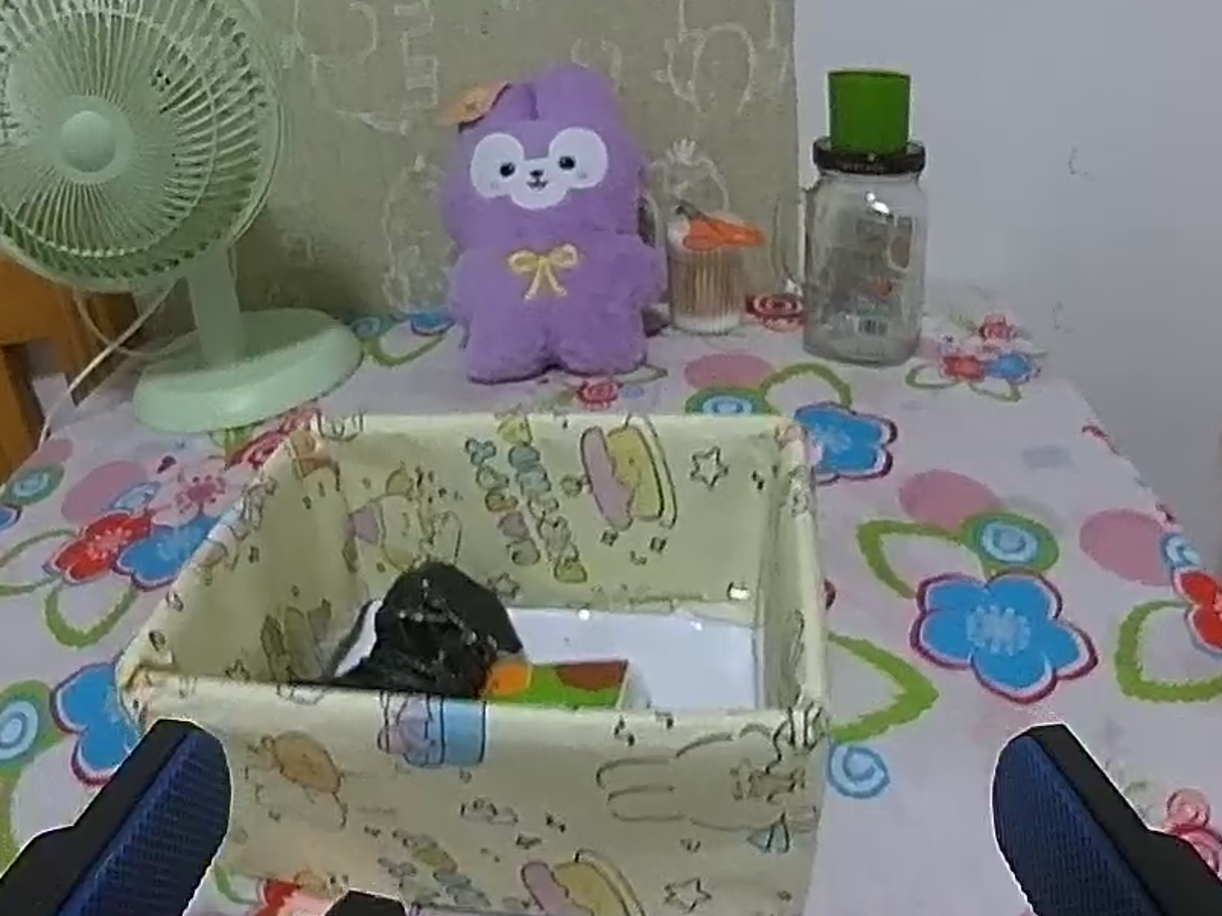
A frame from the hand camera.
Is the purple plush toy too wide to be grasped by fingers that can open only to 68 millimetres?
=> yes
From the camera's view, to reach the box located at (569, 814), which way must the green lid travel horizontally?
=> left
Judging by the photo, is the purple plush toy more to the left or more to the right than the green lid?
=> left
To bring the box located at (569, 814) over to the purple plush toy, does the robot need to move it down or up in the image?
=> up
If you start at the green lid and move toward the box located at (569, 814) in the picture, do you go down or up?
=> down
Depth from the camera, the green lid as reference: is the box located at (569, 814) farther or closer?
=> closer
